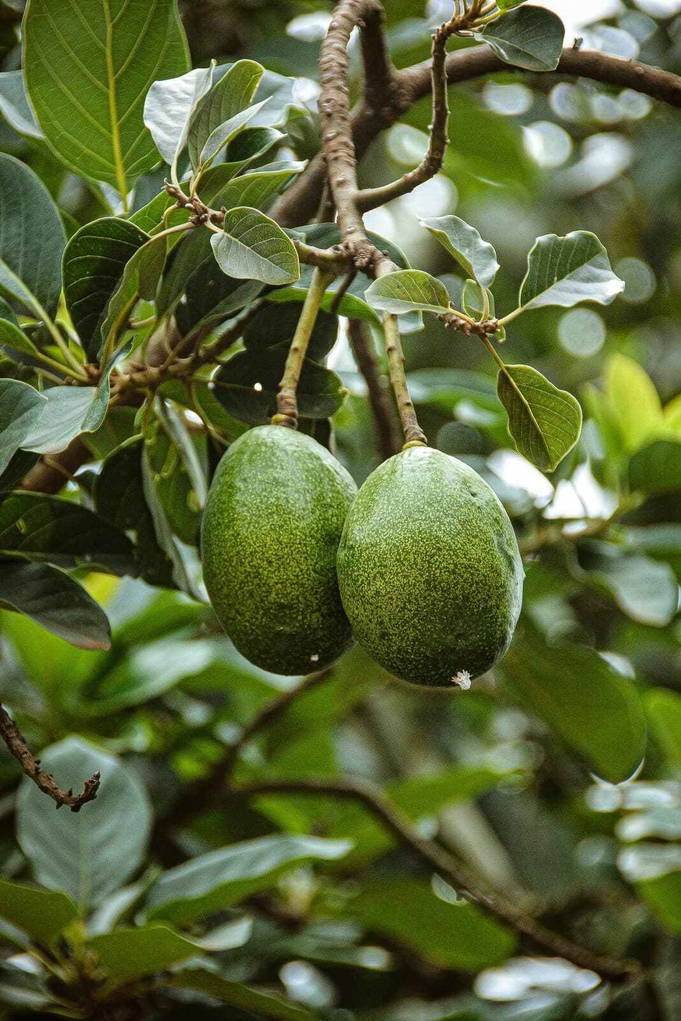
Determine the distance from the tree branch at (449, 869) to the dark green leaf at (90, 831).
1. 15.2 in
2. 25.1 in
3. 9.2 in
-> 3.
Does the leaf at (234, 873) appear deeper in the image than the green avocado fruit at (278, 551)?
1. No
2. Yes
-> 2.
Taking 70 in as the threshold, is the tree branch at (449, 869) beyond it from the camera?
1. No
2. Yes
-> 1.
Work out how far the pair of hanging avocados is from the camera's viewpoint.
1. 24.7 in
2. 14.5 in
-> 1.
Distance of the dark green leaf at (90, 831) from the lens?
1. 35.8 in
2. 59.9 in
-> 1.
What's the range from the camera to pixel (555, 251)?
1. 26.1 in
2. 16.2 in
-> 1.
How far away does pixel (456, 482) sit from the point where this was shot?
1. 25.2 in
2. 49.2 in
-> 1.
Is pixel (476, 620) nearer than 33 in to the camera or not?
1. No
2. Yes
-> 2.
